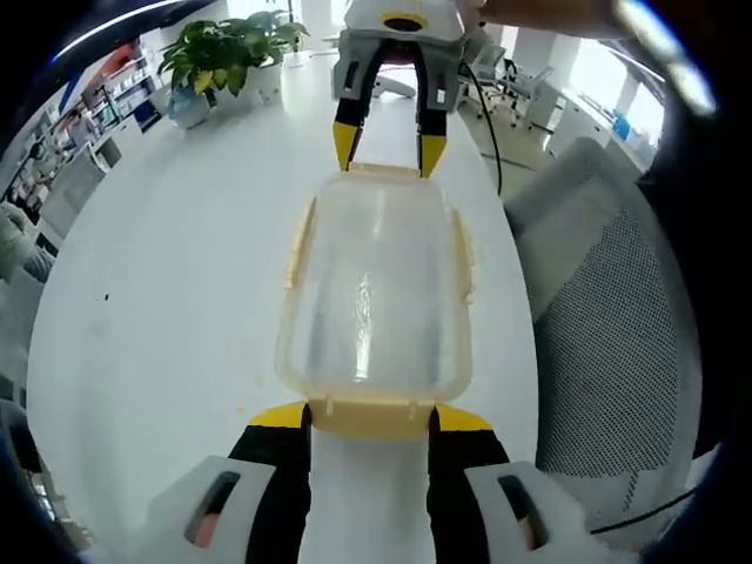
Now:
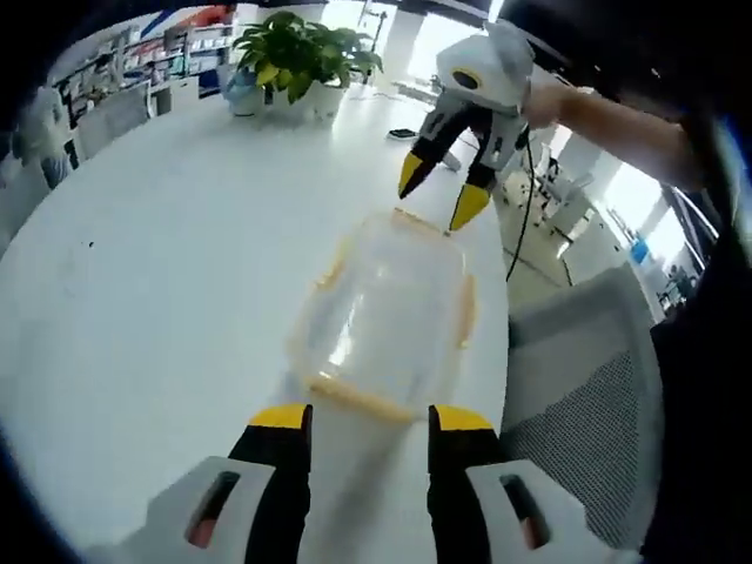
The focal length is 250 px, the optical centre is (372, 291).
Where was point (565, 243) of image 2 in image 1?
[547, 136]
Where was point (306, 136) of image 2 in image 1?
[259, 119]
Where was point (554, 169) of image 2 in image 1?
[512, 69]
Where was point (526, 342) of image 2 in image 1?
[524, 226]
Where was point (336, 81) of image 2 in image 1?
[269, 60]
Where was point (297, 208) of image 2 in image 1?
[279, 179]
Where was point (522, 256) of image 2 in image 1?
[505, 157]
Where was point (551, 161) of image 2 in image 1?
[507, 62]
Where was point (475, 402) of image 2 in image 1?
[495, 289]
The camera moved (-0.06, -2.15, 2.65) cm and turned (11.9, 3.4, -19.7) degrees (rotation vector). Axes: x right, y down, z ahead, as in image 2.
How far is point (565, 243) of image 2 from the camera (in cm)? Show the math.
In image 1: (547, 136)
Lens distortion: too large to triangulate
Depth by eye ≈ 279.3 cm
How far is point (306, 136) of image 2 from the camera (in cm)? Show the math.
In image 1: (259, 119)
Lens distortion: too large to triangulate
Depth by eye ≈ 47.5 cm
